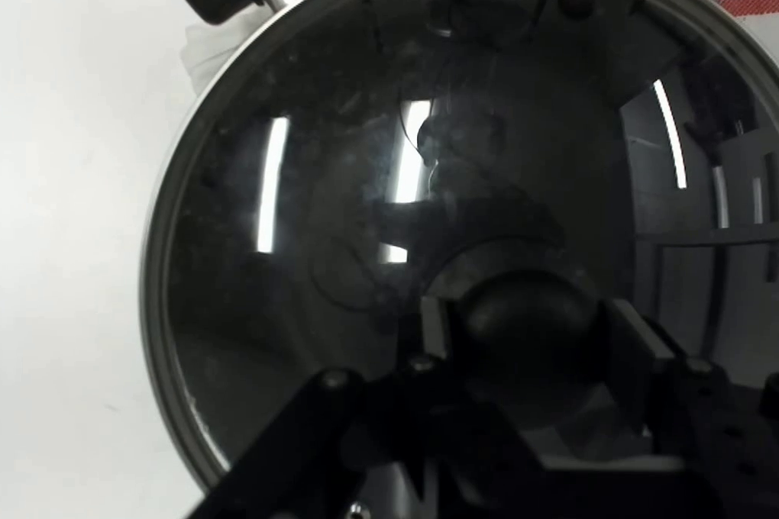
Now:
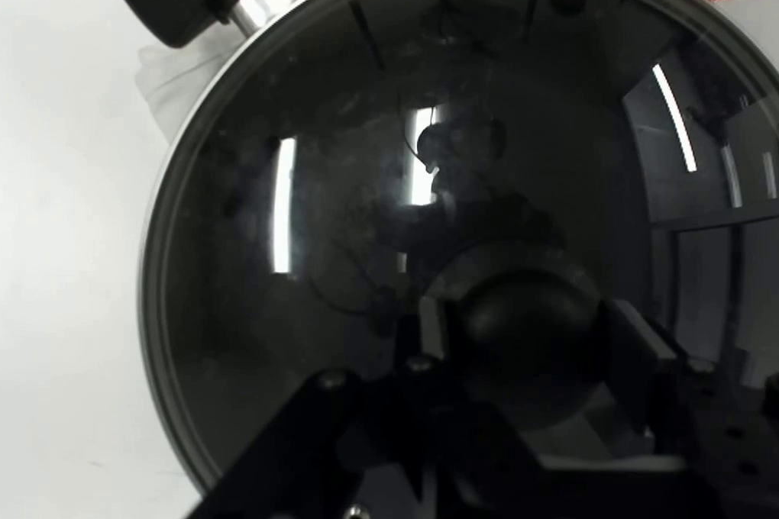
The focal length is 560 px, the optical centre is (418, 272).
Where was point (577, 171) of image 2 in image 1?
[575, 170]
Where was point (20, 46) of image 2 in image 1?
[81, 17]
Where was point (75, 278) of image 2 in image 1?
[109, 234]
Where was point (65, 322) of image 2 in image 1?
[96, 274]
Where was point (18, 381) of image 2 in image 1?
[50, 325]
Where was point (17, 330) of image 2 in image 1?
[53, 277]
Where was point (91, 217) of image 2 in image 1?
[129, 179]
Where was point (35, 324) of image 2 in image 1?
[70, 274]
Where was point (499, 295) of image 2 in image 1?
moved
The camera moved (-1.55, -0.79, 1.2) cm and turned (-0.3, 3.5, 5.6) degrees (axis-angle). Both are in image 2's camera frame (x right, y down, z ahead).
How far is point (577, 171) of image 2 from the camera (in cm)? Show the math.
Same point in image 1: (575, 170)
Lens distortion: small
Corrected for the turn = (575, 170) rotated by (0.3, -3.5, -5.6) degrees = (528, 155)
Parallax in x = 528 − 577 = -49 px
Pixels from centre = 528 − 418 = 110 px
Depth = (focal length × move right − pixels from centre × move ahead) ÷ parallax = (560 × (-1.55) − 110 × 1.2) ÷ (-49) = (-868 − 132) ÷ (-49) = -1000 ÷ (-49) = 20.4 cm
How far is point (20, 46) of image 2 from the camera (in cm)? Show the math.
Same point in image 1: (81, 17)
Lens distortion: small
Corrected for the turn = (81, 17) rotated by (0.3, -3.5, -5.6) degrees = (7, 40)
Parallax in x = 7 − 20 = -13 px
Pixels from centre = 7 − 418 = -411 px
Depth = (focal length × move right − pixels from centre × move ahead) ÷ parallax = (560 × (-1.55) − (-411) × 1.2) ÷ (-13) = (-868 − (-493.2)) ÷ (-13) = -374.8 ÷ (-13) = 28.8 cm
